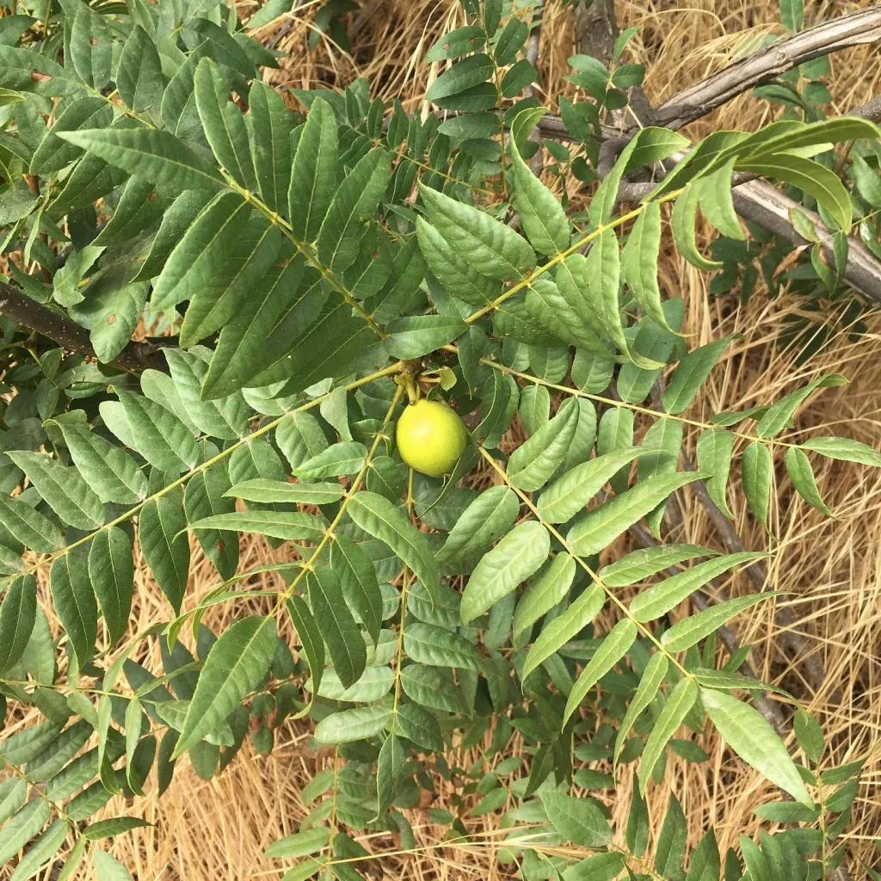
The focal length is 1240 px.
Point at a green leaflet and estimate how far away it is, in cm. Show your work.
Pixel: (149, 156)
Opposite edges: (59, 133), (221, 179)
Apparent span = √((221 − 59)² + (179 − 133)²) = 168 px
True span ≈ 6.0 cm
Distance = focal length × true span ÷ apparent span = 1240 × 6.0 ÷ 168 = 44.3 cm
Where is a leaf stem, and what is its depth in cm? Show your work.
Pixel: (205, 468)
Opposite edges: (9, 576), (397, 362)
Apparent span = √((397 − 9)² + (576 − 362)²) = 443 px
True span ≈ 20.4 cm
Distance = focal length × true span ÷ apparent span = 1240 × 20.4 ÷ 443 = 57.1 cm
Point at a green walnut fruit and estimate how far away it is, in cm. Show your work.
Pixel: (431, 438)
Opposite edges: (416, 401), (445, 473)
Apparent span = √((445 − 416)² + (473 − 401)²) = 78 px
True span ≈ 3.5 cm
Distance = focal length × true span ÷ apparent span = 1240 × 3.5 ÷ 78 = 55.6 cm
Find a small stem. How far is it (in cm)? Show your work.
Pixel: (584, 564)
Opposite edges: (478, 448), (692, 680)
Apparent span = √((692 − 478)² + (680 − 448)²) = 316 px
True span ≈ 13.9 cm
Distance = focal length × true span ÷ apparent span = 1240 × 13.9 ÷ 316 = 54.5 cm
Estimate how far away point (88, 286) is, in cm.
59.9
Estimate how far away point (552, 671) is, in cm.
74.4
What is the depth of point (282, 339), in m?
0.501
